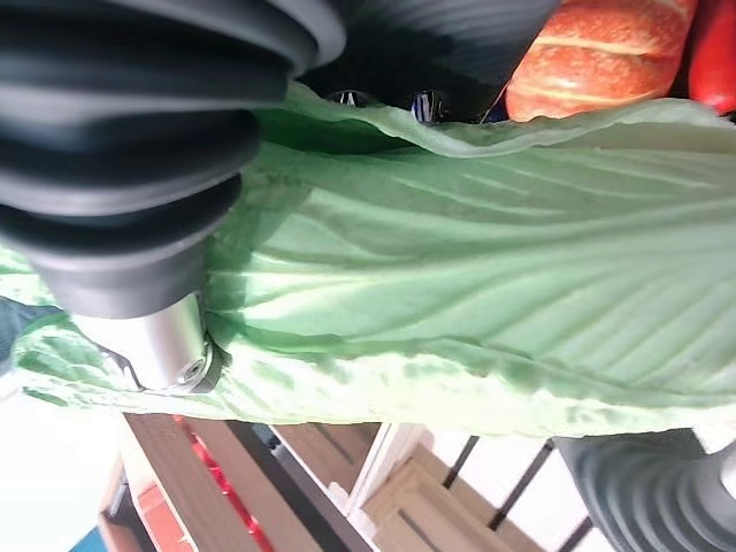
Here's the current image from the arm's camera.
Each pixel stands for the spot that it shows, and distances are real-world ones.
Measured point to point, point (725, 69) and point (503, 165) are 38.9 cm apart.
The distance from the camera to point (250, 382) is 9.5 cm.
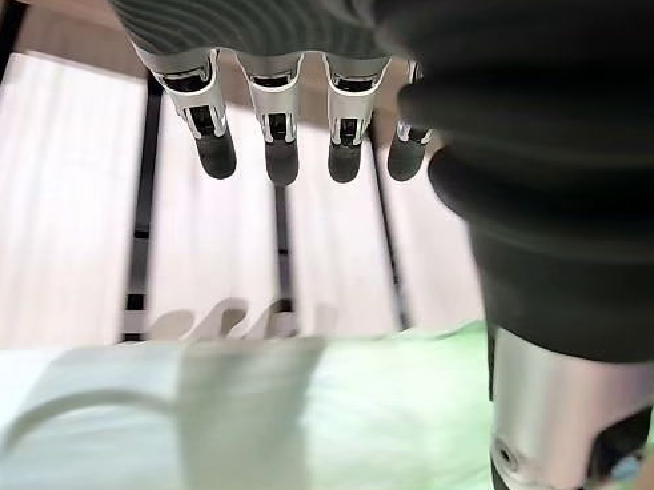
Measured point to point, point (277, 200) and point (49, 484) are 17.2 cm apart.
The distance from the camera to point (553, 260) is 5.2 cm.
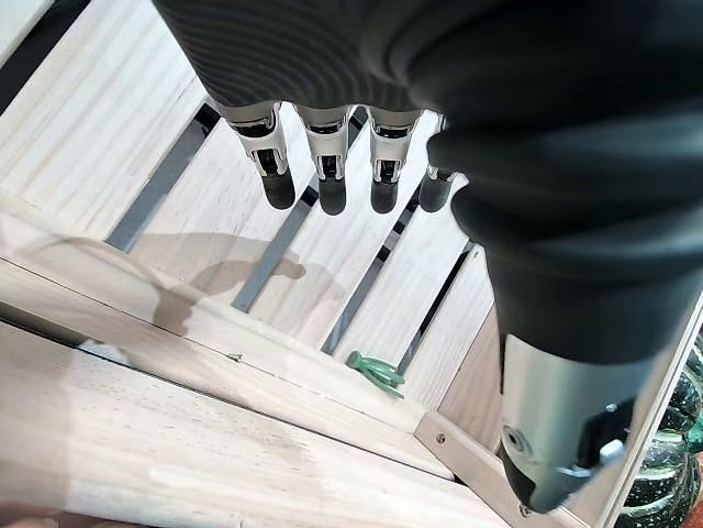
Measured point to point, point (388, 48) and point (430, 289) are 24.3 cm apart.
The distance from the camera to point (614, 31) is 3.8 cm.
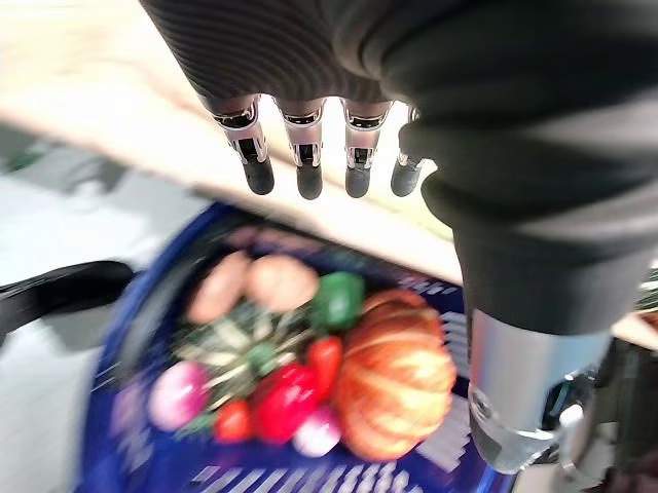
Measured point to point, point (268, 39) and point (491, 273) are 6.4 cm apart.
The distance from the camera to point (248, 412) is 40.8 cm.
